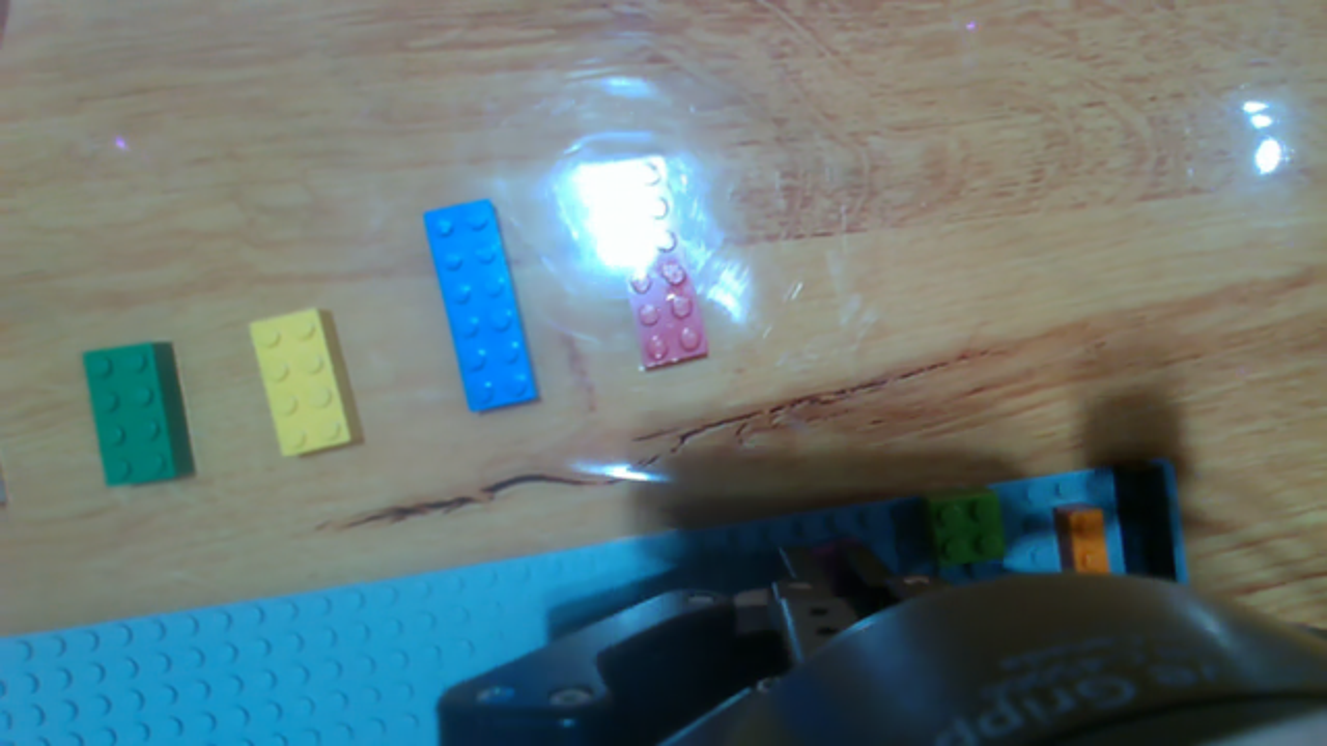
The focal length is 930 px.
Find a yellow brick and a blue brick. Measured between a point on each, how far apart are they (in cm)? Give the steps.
Yellow brick: at (301, 365), depth: about 21.9 cm
Blue brick: at (490, 345), depth: about 22.1 cm
Gap across the image: about 4.4 cm
Depth gap = 22.1 - 21.9 = 0.2 cm
Distance = sqrt(gap across the image^2 + depth gap^2) = sqrt(4.4^2 + 0.2^2) = 4.4 cm
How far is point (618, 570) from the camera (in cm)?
23.2
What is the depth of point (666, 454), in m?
0.233
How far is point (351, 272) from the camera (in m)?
0.228
